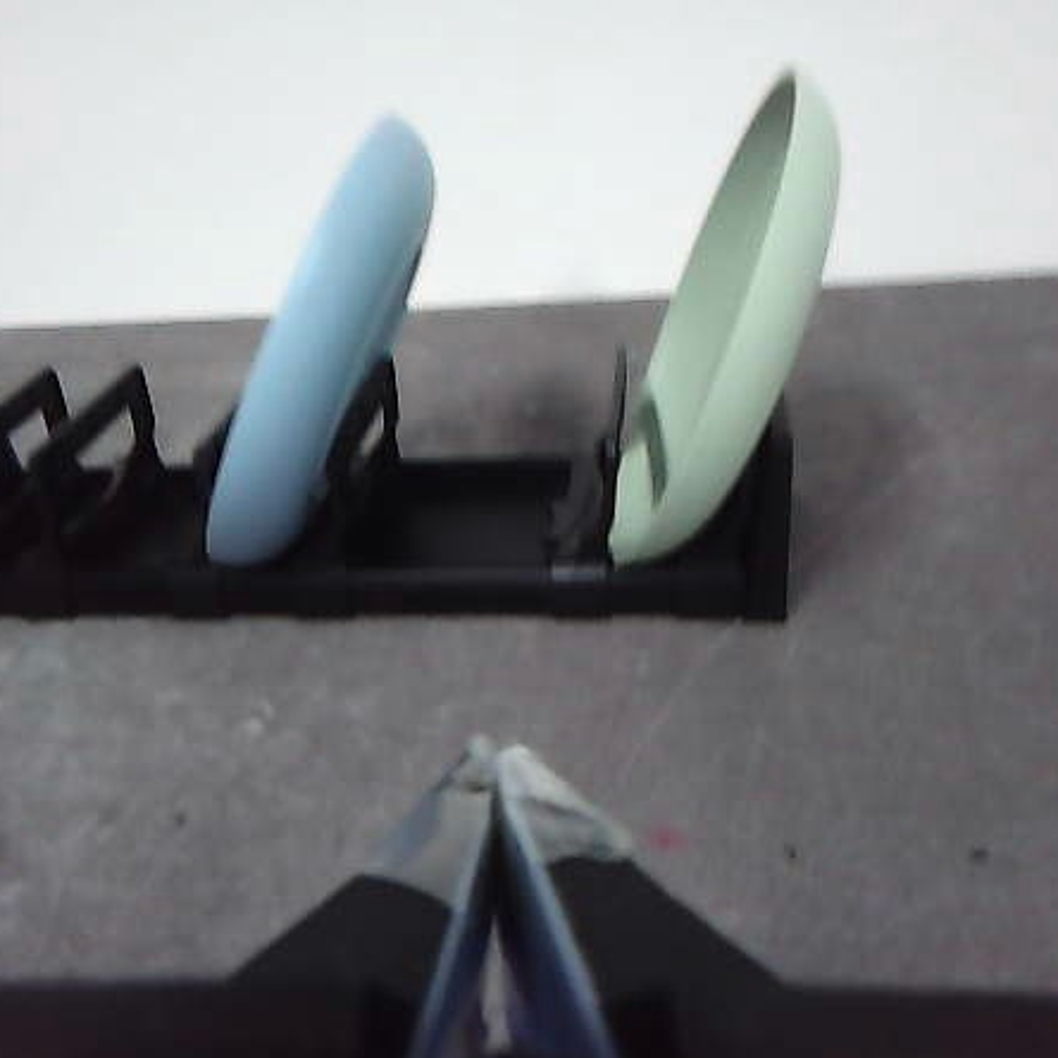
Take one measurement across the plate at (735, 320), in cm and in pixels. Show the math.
Actual size ≈ 16.8 cm
Edge pixels: (649, 559), (819, 91)
Size in pixels = sqrt((819 - 649)^2 + (559 - 91)^2) = 498 px
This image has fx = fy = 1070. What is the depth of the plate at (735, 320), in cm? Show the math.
Distance from the camera = focal length * actual size / size in pixels = 1070 * 16.8 / 498 = 36.1 cm
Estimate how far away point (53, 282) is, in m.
0.806
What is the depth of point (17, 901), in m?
0.337
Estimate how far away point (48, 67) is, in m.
0.727
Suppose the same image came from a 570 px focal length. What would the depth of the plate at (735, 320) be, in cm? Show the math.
Distance from the camera = focal length * actual size / size in pixels = 570 * 16.8 / 498 = 19.2 cm
